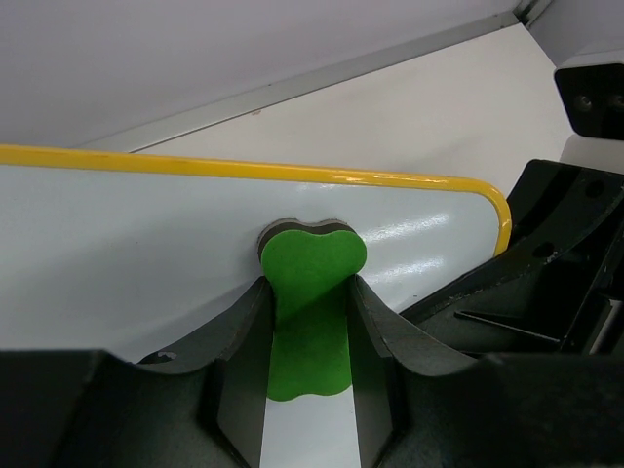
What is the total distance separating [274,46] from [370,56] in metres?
0.132

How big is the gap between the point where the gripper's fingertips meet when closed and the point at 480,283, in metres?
0.077

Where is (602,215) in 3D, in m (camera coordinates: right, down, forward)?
(0.120, -0.010, 0.158)

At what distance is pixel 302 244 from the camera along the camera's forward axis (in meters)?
0.130

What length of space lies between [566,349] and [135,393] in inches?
7.29

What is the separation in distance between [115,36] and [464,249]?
25.6cm

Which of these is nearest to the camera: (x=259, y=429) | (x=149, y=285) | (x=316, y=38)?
(x=259, y=429)

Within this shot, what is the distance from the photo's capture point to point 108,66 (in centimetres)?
26.8

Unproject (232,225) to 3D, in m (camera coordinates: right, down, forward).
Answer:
(-0.029, -0.005, 0.137)

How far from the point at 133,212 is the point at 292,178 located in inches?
2.21

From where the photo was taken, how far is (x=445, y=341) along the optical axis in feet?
0.565

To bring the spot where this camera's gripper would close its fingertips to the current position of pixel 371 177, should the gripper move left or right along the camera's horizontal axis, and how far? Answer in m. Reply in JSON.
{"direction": "right", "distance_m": 0.024}

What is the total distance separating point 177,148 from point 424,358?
308 mm

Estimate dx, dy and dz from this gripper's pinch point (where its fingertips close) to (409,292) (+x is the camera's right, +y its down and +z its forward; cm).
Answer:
(4.4, 0.6, 2.0)

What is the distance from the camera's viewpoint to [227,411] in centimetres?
7.2

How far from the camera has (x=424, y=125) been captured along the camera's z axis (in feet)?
1.329

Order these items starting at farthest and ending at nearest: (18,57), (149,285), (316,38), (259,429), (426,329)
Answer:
(316,38)
(18,57)
(426,329)
(149,285)
(259,429)

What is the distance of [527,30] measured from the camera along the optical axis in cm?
51.5

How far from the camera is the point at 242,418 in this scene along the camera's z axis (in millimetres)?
86

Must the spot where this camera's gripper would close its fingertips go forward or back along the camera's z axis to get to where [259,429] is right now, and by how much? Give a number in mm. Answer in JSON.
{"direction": "back", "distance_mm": 36}

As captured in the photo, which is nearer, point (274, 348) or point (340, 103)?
point (274, 348)

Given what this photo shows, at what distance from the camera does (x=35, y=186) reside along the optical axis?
0.120 m

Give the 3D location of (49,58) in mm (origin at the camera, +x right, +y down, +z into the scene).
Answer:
(-169, -115, 241)

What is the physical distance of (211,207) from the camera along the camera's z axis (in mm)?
136

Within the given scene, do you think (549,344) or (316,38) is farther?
(316,38)

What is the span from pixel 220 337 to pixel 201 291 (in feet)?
0.193

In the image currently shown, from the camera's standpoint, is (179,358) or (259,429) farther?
(259,429)
